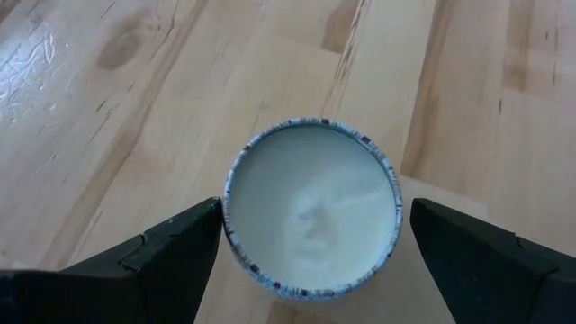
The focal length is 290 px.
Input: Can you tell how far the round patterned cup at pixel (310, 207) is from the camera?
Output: ~10.5 cm
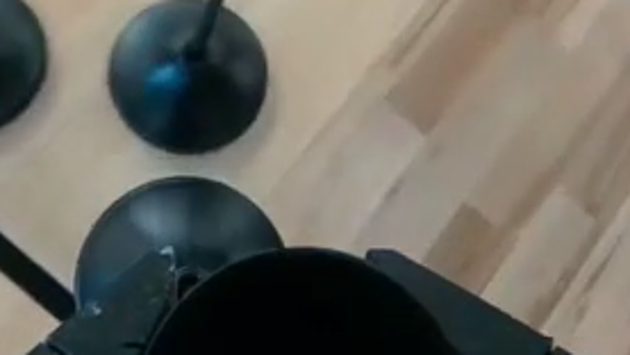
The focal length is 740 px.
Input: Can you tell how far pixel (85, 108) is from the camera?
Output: ~30.5 cm
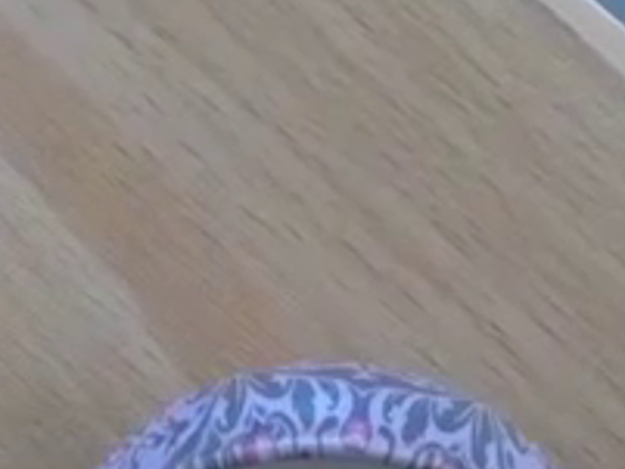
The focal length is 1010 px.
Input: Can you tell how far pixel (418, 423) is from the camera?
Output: ~8.7 cm
